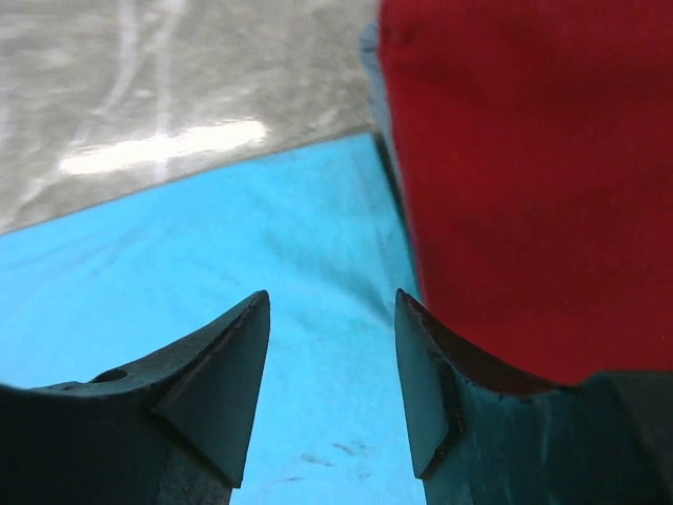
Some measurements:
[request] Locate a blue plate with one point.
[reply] I can't answer that: there isn't a blue plate in the photo.
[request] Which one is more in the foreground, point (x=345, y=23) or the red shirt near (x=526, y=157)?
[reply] the red shirt near (x=526, y=157)
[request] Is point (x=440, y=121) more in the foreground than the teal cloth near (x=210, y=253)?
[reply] yes
